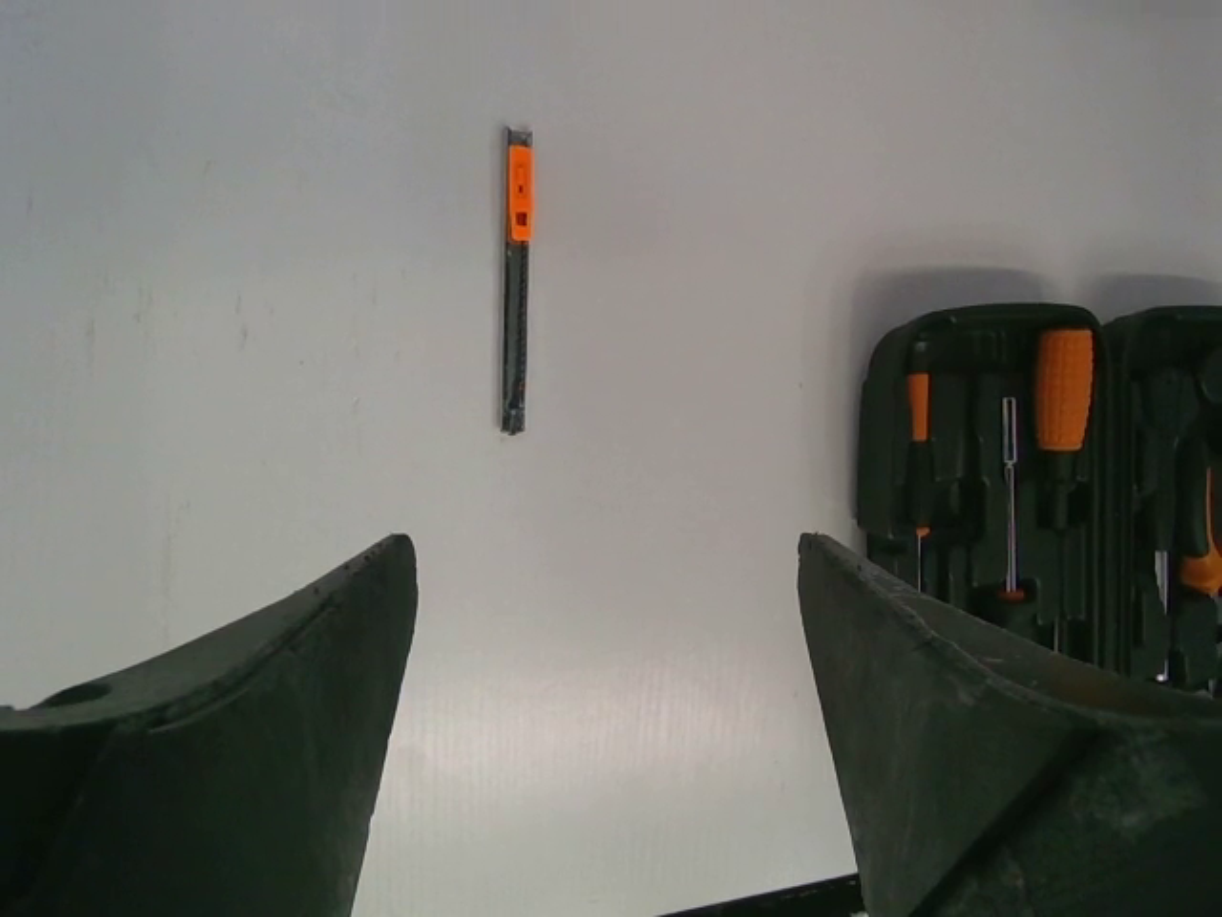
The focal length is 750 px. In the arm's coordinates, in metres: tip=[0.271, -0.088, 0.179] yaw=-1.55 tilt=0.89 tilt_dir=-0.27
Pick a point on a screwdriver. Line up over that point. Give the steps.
Screwdriver: at (919, 377)
Spot straight below the gripper: (472, 492)
Error right in the image: about 0.209 m
Error up in the image: about 0.051 m
Image right, in the arm's axes = (cos(yaw), sin(yaw)) = (cos(-1.55), sin(-1.55)) = (0.021, -1.000)
Image up, in the arm's axes = (-sin(yaw), cos(yaw)) = (1.000, 0.021)
Move = error right * image right + error up * image up = 0.209 * (0.021, -1.000) + 0.051 * (1.000, 0.021) = (0.055, -0.208) m
Goal = tip + move = (0.271, -0.088) + (0.055, -0.208) = (0.326, -0.296) m
Length of the move = sqrt(0.055^2 + (-0.208)^2) = 0.215 m
Already lined up (within 0.02 m)? 0.215 >= 0.02, so no
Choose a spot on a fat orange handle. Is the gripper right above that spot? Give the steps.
Fat orange handle: at (1066, 352)
Spot straight below the gripper: (472, 492)
Error right in the image: about 0.298 m
Error up in the image: about 0.065 m
Image right, in the arm's axes = (cos(yaw), sin(yaw)) = (cos(-1.55), sin(-1.55)) = (0.021, -1.000)
Image up, in the arm's axes = (-sin(yaw), cos(yaw)) = (1.000, 0.021)
Move = error right * image right + error up * image up = 0.298 * (0.021, -1.000) + 0.065 * (1.000, 0.021) = (0.071, -0.297) m
Goal = tip + move = (0.271, -0.088) + (0.071, -0.297) = (0.342, -0.385) m
Length of the move = sqrt(0.071^2 + (-0.297)^2) = 0.305 m
Lined up (within 0.02 m)? 0.305 >= 0.02, so no
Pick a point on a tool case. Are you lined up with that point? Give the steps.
Tool case: at (1037, 402)
Spot straight below the gripper: (472, 492)
Error right in the image: about 0.293 m
Error up in the image: about 0.040 m
Image right, in the arm's axes = (cos(yaw), sin(yaw)) = (cos(-1.55), sin(-1.55)) = (0.021, -1.000)
Image up, in the arm's axes = (-sin(yaw), cos(yaw)) = (1.000, 0.021)
Move = error right * image right + error up * image up = 0.293 * (0.021, -1.000) + 0.040 * (1.000, 0.021) = (0.046, -0.292) m
Goal = tip + move = (0.271, -0.088) + (0.046, -0.292) = (0.317, -0.380) m
Length of the move = sqrt(0.046^2 + (-0.292)^2) = 0.296 m
Lined up (within 0.02 m)? 0.296 >= 0.02, so no
